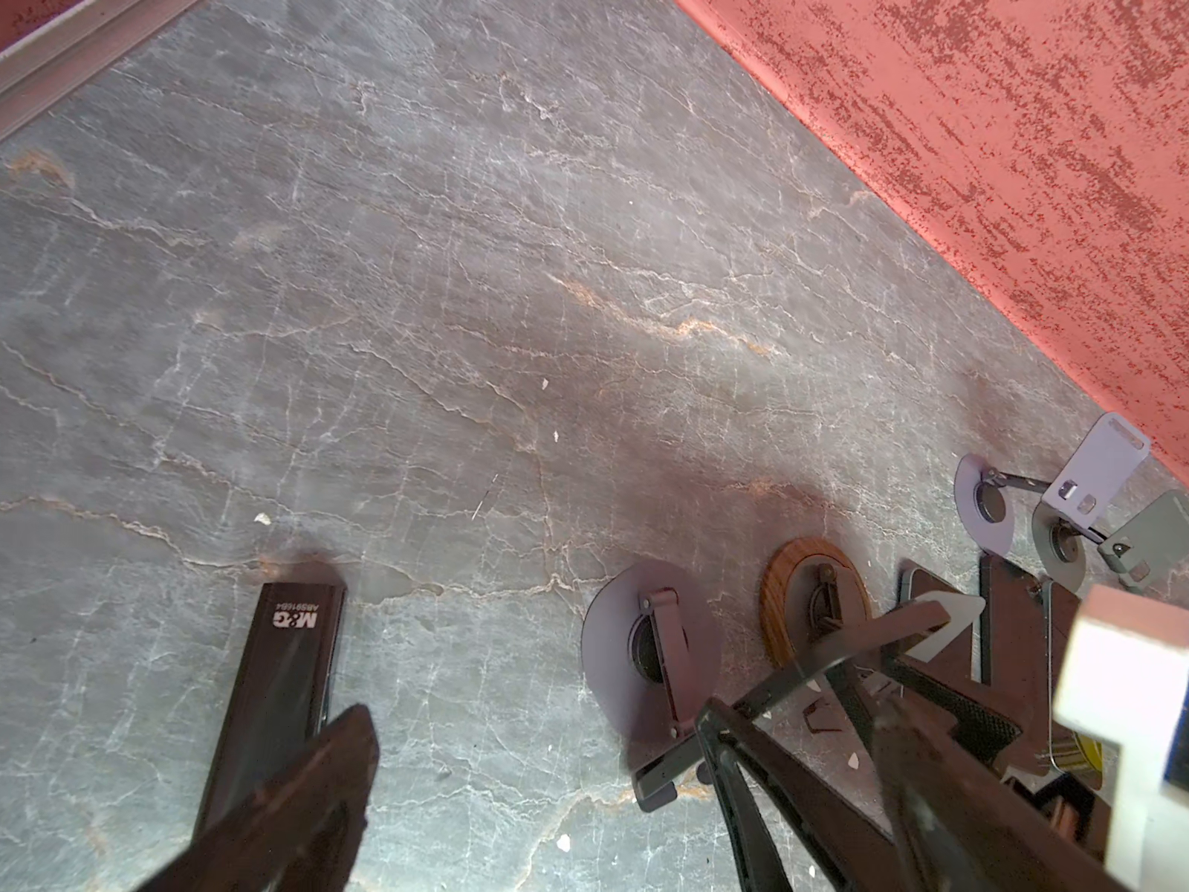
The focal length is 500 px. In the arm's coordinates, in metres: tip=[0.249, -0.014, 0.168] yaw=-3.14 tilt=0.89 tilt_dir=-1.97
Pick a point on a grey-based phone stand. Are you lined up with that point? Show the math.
Grey-based phone stand: at (613, 656)
Spot straight below the gripper: (465, 672)
Gap right in the image ≈ 0.074 m
Gap up in the image ≈ 0.005 m
Image right, in the arm's axes = (cos(yaw), sin(yaw)) = (cos(-3.14), sin(-3.14)) = (-1.000, -0.002)
Image up, in the arm's axes = (-sin(yaw), cos(yaw)) = (0.002, -1.000)
Move = gap right × image right + gap up × image up = 0.074 × (-1.000, -0.002) + 0.005 × (0.002, -1.000) = (-0.074, -0.005) m
Goal = tip + move = (0.249, -0.014) + (-0.074, -0.005) = (0.175, -0.019) m
Length of the move = √((-0.074)² + (-0.005)²) = 0.074 m
Lined up (within 0.02 m)? 0.074 ≥ 0.02, so no
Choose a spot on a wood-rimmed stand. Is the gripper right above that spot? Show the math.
Wood-rimmed stand: at (778, 595)
Spot straight below the gripper: (465, 672)
Gap right in the image ≈ 0.183 m
Gap up in the image ≈ 0.035 m
Image right, in the arm's axes = (cos(yaw), sin(yaw)) = (cos(-3.14), sin(-3.14)) = (-1.000, -0.002)
Image up, in the arm's axes = (-sin(yaw), cos(yaw)) = (0.002, -1.000)
Move = gap right × image right + gap up × image up = 0.183 × (-1.000, -0.002) + 0.035 × (0.002, -1.000) = (-0.183, -0.035) m
Goal = tip + move = (0.249, -0.014) + (-0.183, -0.035) = (0.066, -0.049) m
Length of the move = √((-0.183)² + (-0.035)²) = 0.186 m
Lined up (within 0.02 m)? 0.186 ≥ 0.02, so no
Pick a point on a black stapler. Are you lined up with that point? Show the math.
Black stapler: at (280, 679)
Spot straight below the gripper: (465, 672)
Gap right in the image ≈ -0.068 m
Gap up in the image ≈ 0.003 m
Image right, in the arm's axes = (cos(yaw), sin(yaw)) = (cos(-3.14), sin(-3.14)) = (-1.000, -0.002)
Image up, in the arm's axes = (-sin(yaw), cos(yaw)) = (0.002, -1.000)
Move = gap right × image right + gap up × image up = -0.068 × (-1.000, -0.002) + 0.003 × (0.002, -1.000) = (0.068, -0.003) m
Goal = tip + move = (0.249, -0.014) + (0.068, -0.003) = (0.317, -0.017) m
Length of the move = √(0.068² + (-0.003)²) = 0.068 m
Lined up (within 0.02 m)? 0.068 ≥ 0.02, so no
